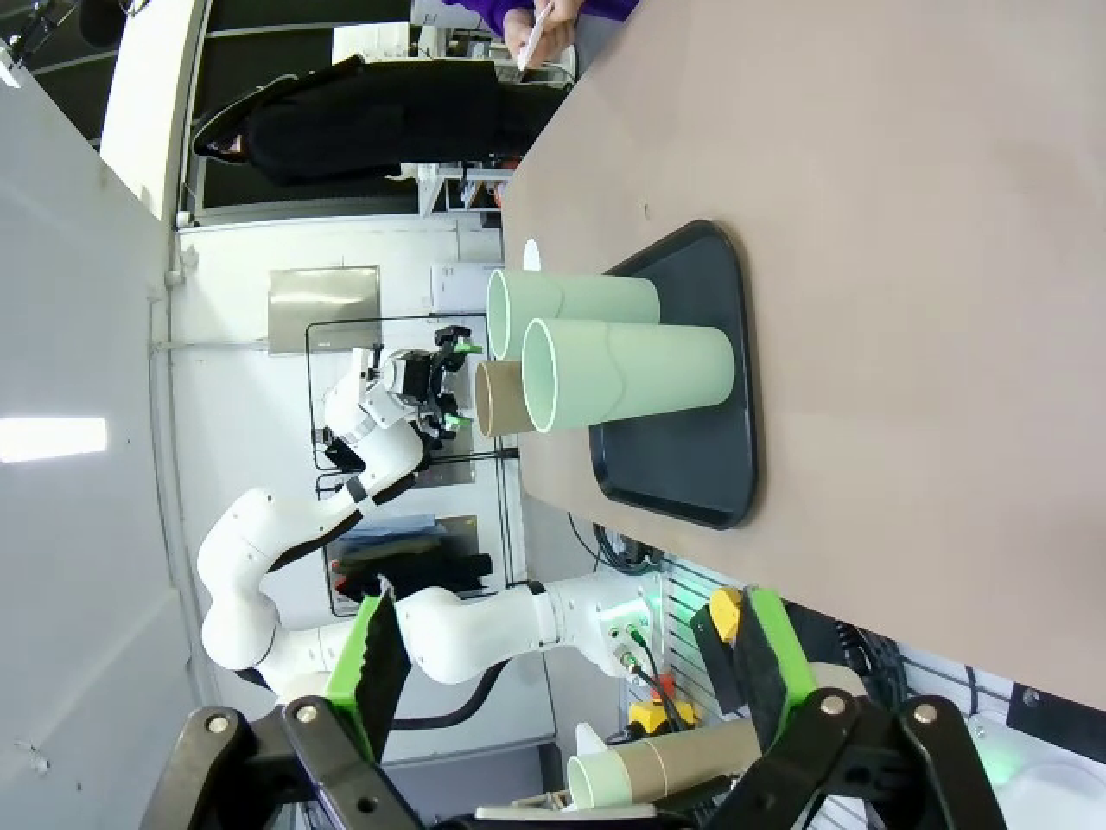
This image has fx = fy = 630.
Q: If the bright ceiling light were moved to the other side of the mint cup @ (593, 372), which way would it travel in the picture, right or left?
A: Right.
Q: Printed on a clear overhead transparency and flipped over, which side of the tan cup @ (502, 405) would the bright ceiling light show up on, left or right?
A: Right.
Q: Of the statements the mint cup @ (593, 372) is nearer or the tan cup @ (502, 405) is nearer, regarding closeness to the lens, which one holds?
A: The mint cup is nearer.
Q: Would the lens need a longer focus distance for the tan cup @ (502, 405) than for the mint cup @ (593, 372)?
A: Yes.
